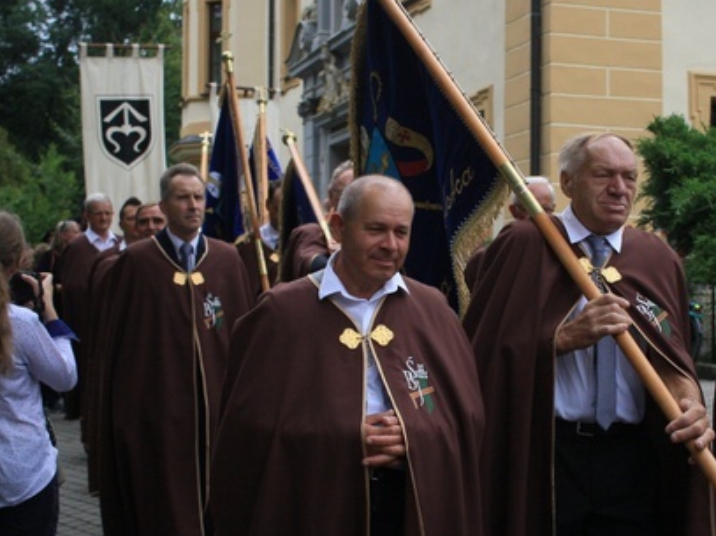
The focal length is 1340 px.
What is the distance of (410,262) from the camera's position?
5.56 m

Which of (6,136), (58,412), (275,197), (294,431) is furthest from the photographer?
(6,136)

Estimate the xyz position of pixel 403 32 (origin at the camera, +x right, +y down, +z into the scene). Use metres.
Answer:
(0.18, -0.91, 5.19)

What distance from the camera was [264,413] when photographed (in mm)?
3871

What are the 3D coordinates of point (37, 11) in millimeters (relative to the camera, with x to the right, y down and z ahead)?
(-14513, -11675, 62479)

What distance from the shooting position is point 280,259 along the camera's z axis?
25.5 ft

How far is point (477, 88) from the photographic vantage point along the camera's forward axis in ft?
56.3

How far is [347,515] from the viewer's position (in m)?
3.84

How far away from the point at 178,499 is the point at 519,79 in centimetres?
1017

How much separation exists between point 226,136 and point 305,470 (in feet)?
20.7

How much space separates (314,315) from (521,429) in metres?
0.99

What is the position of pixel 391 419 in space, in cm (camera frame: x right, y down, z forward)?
(10, 44, 385)

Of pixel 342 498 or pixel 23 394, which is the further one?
pixel 23 394

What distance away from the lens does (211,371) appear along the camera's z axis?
687 centimetres

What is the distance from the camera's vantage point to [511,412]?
4.58 metres

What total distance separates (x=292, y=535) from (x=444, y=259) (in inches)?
71.0

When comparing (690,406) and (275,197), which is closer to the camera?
(690,406)

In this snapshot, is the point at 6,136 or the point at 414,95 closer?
the point at 414,95

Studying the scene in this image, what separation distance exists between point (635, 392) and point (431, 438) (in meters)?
0.99

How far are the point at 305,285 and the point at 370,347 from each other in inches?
11.5

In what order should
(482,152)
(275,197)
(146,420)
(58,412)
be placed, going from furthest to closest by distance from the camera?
(58,412), (275,197), (146,420), (482,152)

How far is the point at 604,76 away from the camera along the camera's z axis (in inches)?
607

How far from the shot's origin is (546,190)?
5834 millimetres
